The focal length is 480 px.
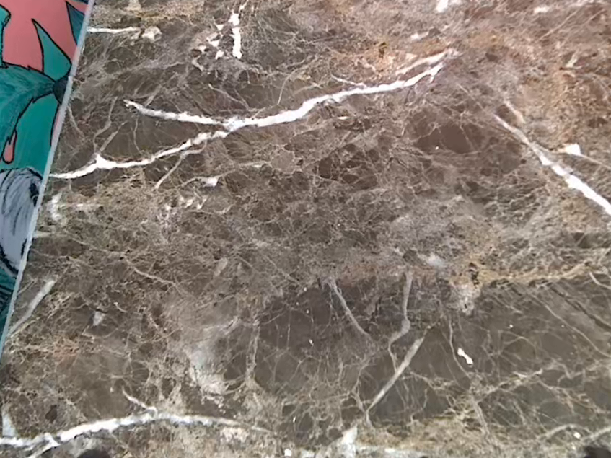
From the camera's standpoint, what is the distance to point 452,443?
0.789 ft

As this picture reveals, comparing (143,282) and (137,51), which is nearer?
(143,282)

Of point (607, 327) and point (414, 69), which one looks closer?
point (607, 327)

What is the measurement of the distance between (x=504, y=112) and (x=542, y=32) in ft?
0.190

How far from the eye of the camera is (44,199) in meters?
0.356

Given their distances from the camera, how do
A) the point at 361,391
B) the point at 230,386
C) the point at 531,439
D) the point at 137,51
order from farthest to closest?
the point at 137,51 > the point at 230,386 > the point at 361,391 > the point at 531,439

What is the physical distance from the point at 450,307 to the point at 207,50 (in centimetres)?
24.1

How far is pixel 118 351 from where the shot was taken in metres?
0.305

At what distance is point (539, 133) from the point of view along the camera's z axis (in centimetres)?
27.1

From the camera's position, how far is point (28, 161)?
0.408 metres

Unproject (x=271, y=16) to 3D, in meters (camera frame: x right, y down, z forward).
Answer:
(-0.024, -0.146, 0.350)

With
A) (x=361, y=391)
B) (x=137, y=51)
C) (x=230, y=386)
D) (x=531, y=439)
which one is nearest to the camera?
(x=531, y=439)

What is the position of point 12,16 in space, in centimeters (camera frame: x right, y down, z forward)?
(-22.8, -15.7, 39.2)

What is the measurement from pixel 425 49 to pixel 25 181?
0.324m

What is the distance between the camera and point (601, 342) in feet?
0.766

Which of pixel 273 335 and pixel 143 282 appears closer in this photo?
pixel 273 335

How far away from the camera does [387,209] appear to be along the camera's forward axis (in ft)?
0.931

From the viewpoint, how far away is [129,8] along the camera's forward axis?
39.0cm

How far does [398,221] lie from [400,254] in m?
0.019

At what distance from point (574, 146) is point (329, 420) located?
197mm

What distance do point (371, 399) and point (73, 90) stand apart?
30.5cm

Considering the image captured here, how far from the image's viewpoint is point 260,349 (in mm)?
281

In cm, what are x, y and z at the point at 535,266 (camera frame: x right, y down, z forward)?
(12.4, 1.8, 25.2)
